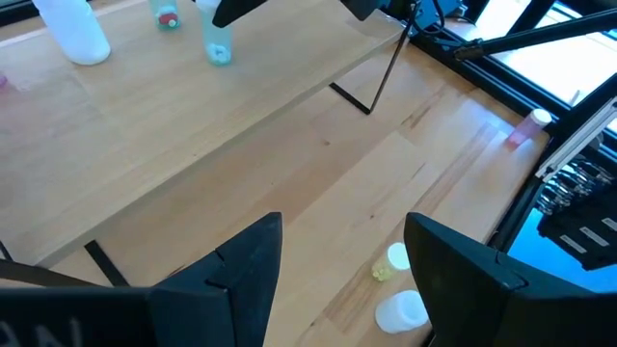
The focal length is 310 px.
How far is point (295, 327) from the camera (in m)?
0.313
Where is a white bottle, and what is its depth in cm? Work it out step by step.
Pixel: (67, 14)
Edges: (54, 37), (94, 16)
Size in the image = sqrt((94 - 54)**2 + (37 - 16)**2) = 45 px
Physical size ~ 3.4 cm
Depth = focal length * physical size / size in the image = 310 * 3.4 / 45 = 23.4 cm
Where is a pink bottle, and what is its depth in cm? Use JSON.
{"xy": [538, 119], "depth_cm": 44.4}
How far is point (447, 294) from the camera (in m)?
0.075
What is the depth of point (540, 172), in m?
0.464
